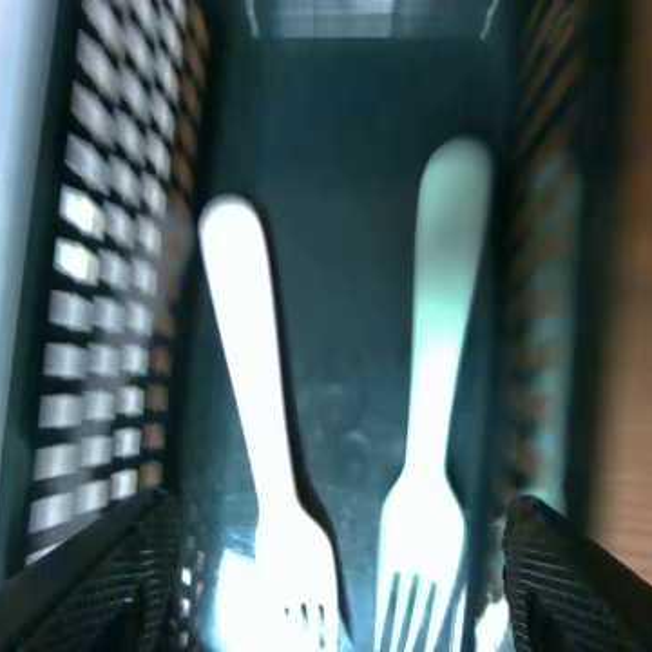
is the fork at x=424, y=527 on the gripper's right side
yes
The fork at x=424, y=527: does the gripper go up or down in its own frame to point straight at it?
Go down.
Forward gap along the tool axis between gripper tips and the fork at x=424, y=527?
Something like 0.071 m.
